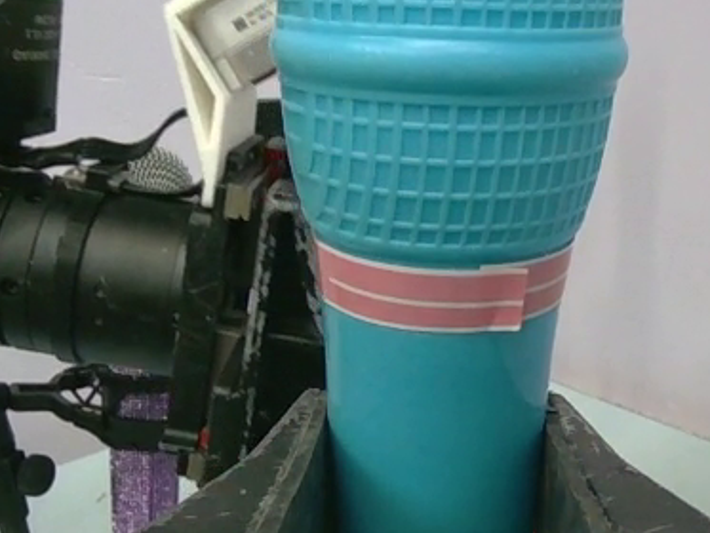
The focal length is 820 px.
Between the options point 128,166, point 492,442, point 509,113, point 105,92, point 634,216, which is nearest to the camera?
point 509,113

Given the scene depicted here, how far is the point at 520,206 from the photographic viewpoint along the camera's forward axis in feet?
0.276

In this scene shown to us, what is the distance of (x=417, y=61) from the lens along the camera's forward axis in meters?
0.076

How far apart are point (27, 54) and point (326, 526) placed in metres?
0.186

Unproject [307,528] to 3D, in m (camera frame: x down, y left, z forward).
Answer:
(0.030, 0.005, 0.092)

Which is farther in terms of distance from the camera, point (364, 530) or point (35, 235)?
point (35, 235)

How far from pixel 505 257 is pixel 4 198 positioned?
0.617ft

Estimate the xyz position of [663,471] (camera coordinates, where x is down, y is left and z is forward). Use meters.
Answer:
(0.156, -0.235, 0.595)

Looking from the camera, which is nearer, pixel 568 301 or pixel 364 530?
pixel 364 530

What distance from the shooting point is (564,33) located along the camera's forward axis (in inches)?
3.03

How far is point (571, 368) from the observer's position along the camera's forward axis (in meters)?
0.843

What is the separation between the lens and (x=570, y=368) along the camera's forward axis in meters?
0.847

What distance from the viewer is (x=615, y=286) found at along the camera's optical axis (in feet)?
2.513

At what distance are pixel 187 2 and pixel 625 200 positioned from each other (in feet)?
1.975

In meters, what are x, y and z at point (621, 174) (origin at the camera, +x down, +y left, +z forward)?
(-0.084, -0.243, 0.730)

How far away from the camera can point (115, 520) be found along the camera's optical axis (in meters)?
0.470

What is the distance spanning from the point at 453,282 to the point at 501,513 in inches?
1.48

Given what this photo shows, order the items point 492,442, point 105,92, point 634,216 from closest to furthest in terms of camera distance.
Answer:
point 492,442 → point 634,216 → point 105,92

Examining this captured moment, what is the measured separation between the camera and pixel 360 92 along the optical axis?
8.0 cm

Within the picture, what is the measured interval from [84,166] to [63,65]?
56.1 cm

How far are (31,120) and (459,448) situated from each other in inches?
7.65

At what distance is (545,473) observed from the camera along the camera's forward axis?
113 millimetres

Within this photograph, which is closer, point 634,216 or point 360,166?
point 360,166
